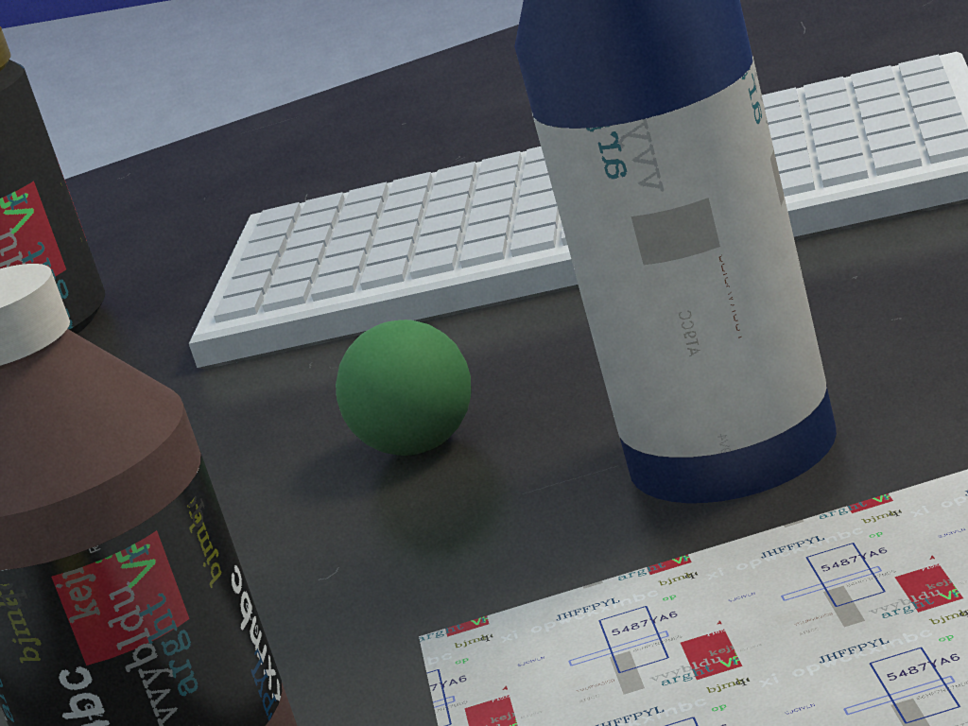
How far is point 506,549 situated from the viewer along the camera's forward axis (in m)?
0.62

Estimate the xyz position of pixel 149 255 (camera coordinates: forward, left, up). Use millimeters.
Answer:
(955, 146, 47)

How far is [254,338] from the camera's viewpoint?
80.5 cm

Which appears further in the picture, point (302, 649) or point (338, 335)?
point (338, 335)

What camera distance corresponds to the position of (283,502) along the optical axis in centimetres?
69.1

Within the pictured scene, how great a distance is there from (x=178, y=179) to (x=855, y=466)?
1.699 feet

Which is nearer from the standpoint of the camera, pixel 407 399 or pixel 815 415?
pixel 815 415

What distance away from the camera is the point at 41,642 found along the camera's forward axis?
1.673 feet

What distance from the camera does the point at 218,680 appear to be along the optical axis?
0.53 m

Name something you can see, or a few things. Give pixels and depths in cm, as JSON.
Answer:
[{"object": "keyboard", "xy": [516, 230], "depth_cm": 81.1}]

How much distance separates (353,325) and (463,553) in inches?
7.47

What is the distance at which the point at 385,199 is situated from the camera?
893 mm

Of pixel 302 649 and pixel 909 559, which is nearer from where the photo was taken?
pixel 909 559

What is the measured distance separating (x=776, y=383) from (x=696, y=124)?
3.13 inches

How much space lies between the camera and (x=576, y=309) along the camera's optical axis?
77.1 centimetres

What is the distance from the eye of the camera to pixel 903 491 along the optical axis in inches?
23.36

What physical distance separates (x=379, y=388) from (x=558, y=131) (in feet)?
0.41

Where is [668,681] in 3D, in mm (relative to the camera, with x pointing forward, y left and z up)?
(539, -45, -78)
